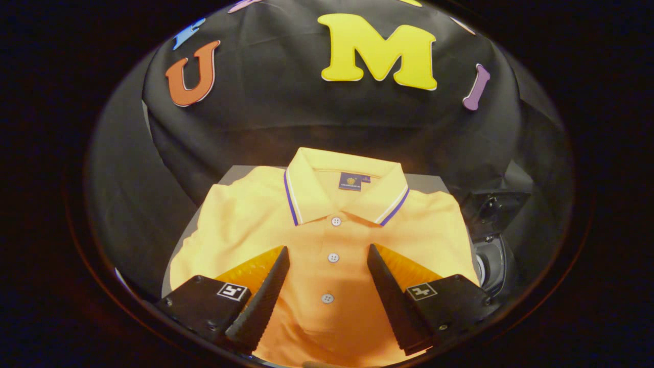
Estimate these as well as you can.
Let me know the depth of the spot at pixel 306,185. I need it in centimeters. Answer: 20.2
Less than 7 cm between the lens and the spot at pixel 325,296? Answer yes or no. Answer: no
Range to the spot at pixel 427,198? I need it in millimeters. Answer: 200
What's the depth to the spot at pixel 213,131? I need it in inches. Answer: 18.7
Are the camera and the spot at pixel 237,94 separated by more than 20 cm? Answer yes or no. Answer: yes
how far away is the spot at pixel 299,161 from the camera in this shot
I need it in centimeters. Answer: 23.1
